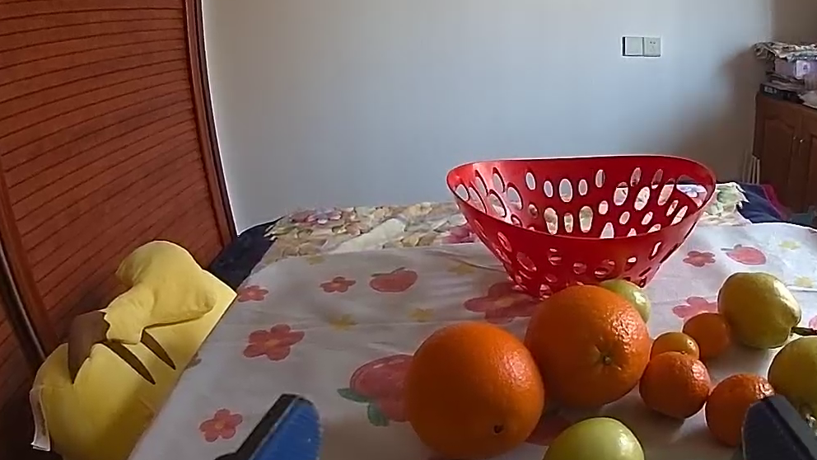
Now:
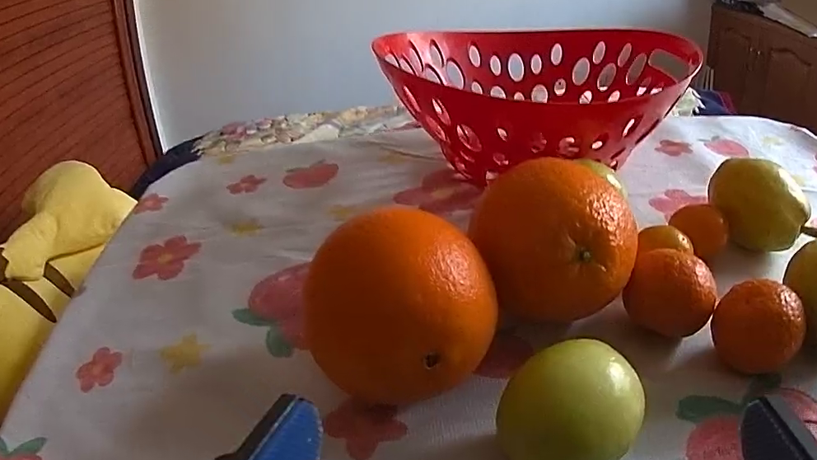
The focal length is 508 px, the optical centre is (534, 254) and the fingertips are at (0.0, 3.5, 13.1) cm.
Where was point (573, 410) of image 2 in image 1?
out of view
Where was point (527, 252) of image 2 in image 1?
[565, 357]
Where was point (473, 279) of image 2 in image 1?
[528, 375]
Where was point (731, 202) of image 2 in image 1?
[733, 310]
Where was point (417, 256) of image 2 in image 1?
[489, 359]
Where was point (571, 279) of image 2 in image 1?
[596, 376]
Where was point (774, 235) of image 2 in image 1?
[770, 335]
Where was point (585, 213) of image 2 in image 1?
[607, 330]
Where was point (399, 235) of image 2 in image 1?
[476, 343]
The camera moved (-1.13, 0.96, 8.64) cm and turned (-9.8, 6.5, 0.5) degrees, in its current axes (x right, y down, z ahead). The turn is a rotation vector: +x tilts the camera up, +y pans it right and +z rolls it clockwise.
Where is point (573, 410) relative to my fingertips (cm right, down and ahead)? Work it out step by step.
In image 1: out of view, so can't triangulate
Depth ≈ 15.9 cm
Right of the camera ≈ 1.3 cm
Down from the camera ≈ 5.1 cm
Offset = (right, down, depth) - fingertips = (1.3, 5.1, 15.9) - (0.0, 3.5, 13.1) = (1.3, 1.6, 2.8) cm
Between the fingers? no
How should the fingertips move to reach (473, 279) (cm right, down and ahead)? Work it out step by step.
In image 1: (528, 375)
Lens distortion: small
Corrected for the turn = (528, 375) rotated by (9.8, -6.5, -0.5) degrees = (471, 287)
Shift in y = 287 - 279 = 8 px, too small to triangulate
Depth ≈ 18.9 cm
Right of the camera = (x - centre x) · depth / focal length = (473 - 534) · 18.9 / 508 = -2.3 cm
Down from the camera = (y - centre y) · depth / focal length = (279 - 254) · 18.9 / 508 = 0.9 cm
Offset = (right, down, depth) - fingertips = (-2.3, 0.9, 18.9) - (0.0, 3.5, 13.1) = (-2.3, -2.6, 5.8) cm
Between the fingers? no
